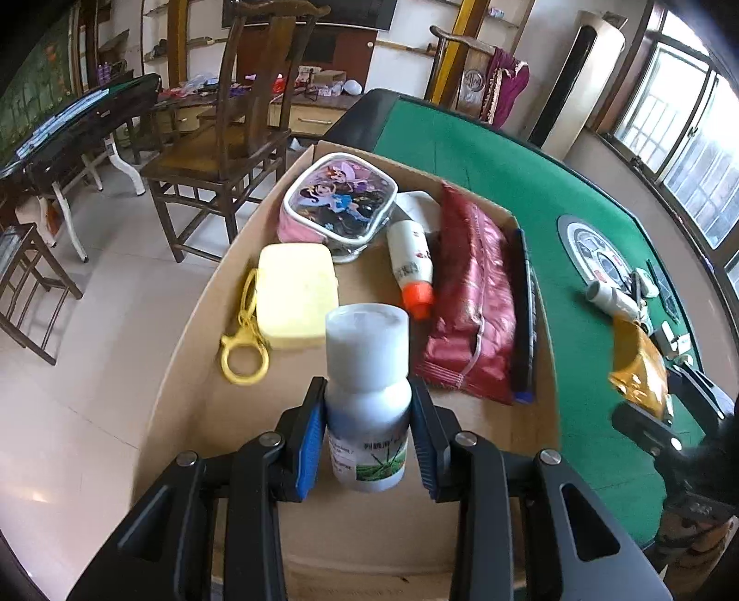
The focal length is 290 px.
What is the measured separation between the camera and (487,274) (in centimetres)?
18.8

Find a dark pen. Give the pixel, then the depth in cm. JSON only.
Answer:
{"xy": [522, 314], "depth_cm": 18.2}

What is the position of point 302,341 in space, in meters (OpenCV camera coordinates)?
(-0.037, 0.022, 0.152)

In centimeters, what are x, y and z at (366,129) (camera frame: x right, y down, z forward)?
(-0.5, -26.2, 38.0)

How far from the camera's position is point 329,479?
123mm

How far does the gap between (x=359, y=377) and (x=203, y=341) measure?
92 millimetres

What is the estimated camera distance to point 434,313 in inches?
6.64

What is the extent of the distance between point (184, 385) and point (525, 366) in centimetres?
20.1

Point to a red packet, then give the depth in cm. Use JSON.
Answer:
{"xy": [476, 296], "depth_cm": 17.1}

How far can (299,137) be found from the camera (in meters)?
1.697

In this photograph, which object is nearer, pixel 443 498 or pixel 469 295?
pixel 443 498

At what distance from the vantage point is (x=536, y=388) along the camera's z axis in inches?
6.22

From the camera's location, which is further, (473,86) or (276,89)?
(276,89)

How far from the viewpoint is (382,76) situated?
1.655m

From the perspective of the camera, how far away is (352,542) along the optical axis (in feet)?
0.345

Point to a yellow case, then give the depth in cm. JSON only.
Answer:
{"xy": [296, 296], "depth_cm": 15.5}

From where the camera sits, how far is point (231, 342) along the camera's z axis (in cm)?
14.6

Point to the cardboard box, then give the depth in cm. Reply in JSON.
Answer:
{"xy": [185, 370], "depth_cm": 11.3}

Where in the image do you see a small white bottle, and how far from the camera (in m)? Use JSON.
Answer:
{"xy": [368, 401], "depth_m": 0.093}

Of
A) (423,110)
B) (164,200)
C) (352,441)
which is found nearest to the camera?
(352,441)

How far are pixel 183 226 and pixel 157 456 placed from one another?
1.374m

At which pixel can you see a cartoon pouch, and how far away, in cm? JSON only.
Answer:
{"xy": [342, 203], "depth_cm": 19.2}

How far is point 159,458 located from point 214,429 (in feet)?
0.121
